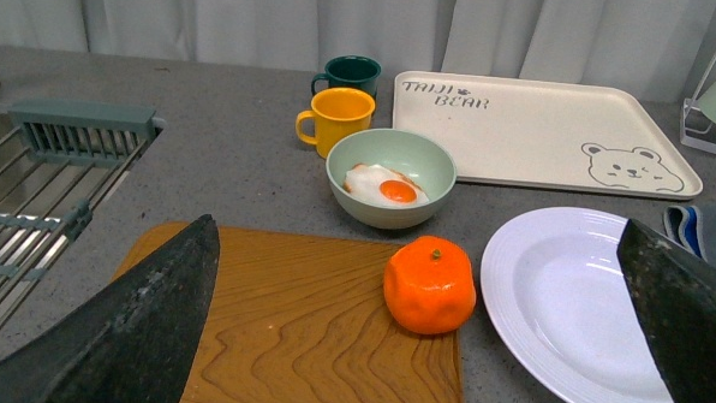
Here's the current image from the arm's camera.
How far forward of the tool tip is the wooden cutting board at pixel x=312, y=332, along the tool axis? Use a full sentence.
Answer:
The remaining forward travel before the fingers are even with the wooden cutting board at pixel x=312, y=332 is 174 mm.
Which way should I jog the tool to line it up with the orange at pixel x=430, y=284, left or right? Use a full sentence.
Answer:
From the hand's current position, the orange at pixel x=430, y=284 is to the right.
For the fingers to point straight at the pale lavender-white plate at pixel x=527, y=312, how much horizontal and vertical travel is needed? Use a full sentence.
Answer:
Relative to where the gripper currently aims, the pale lavender-white plate at pixel x=527, y=312 lies 123 mm to the right and 257 mm down.
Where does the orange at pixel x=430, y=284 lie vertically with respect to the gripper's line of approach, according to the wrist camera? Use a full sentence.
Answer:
According to the wrist camera, the orange at pixel x=430, y=284 sits relative to the claw's center line at 201 mm down.
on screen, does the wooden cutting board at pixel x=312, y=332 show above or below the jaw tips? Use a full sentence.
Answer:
In the image, the wooden cutting board at pixel x=312, y=332 is below the jaw tips.
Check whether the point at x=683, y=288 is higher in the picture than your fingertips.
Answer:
No.
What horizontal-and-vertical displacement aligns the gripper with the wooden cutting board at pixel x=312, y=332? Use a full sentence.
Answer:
To face the wooden cutting board at pixel x=312, y=332 head-on, the hand should translate 55 mm to the left and 249 mm down.
